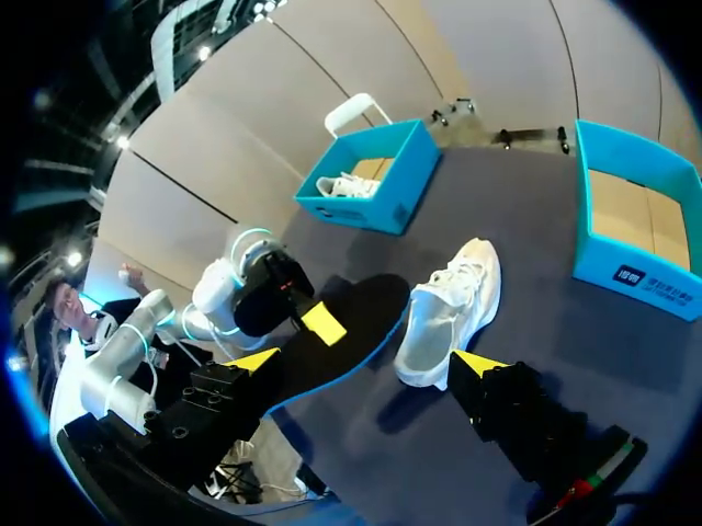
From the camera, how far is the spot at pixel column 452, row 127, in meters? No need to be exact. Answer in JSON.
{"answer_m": 1.8}
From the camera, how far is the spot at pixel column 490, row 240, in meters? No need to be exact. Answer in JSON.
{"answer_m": 0.4}
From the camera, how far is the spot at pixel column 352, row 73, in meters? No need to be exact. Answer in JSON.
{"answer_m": 1.4}
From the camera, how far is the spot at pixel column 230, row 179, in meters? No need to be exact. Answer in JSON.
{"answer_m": 1.4}
